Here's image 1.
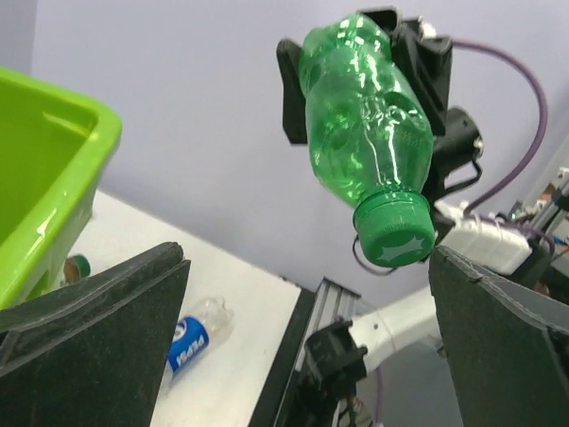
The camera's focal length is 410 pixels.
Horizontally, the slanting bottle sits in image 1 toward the right.
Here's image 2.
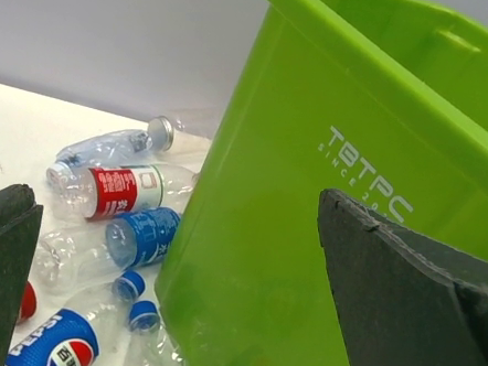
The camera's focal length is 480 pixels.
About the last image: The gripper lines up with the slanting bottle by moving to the left.
